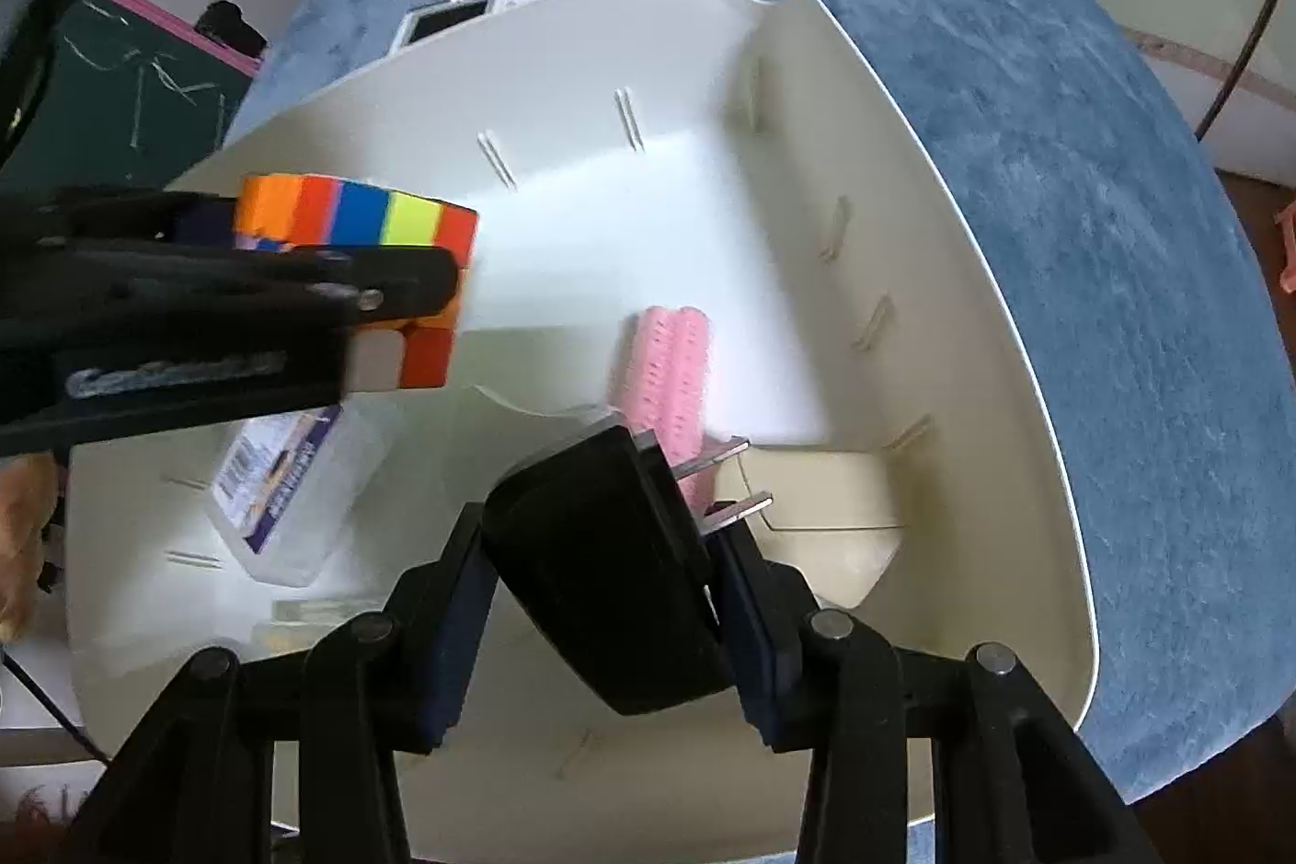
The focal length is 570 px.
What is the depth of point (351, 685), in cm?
6.3
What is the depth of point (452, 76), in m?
0.19
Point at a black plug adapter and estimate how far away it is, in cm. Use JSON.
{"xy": [595, 586], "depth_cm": 10.0}
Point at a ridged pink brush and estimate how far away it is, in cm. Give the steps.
Position in the image: (673, 365)
Endpoints: (623, 382), (704, 387)
Span in pixels = √((704 - 623)² + (387 - 382)²) = 81 px
Real span ≈ 2.6 cm
Depth = focal length · real span / span in pixels = 570 · 2.6 / 81 = 18.3 cm
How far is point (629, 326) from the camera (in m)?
0.21
